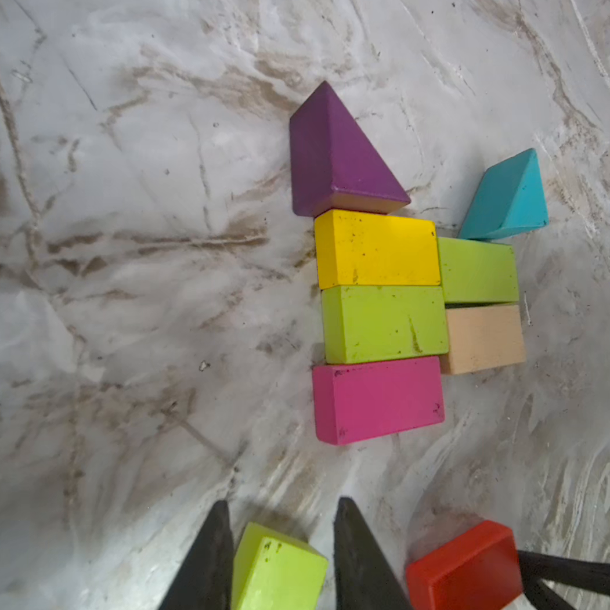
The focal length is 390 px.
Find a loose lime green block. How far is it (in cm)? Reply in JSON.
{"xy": [275, 584], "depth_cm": 13.1}
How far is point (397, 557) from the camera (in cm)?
17.4
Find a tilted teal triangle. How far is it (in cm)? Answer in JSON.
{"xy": [508, 198], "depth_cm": 20.2}
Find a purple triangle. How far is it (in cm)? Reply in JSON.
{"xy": [334, 158], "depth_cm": 14.5}
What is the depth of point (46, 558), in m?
0.114
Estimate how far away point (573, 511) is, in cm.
23.9
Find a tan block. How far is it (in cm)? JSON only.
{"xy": [484, 338], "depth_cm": 19.6}
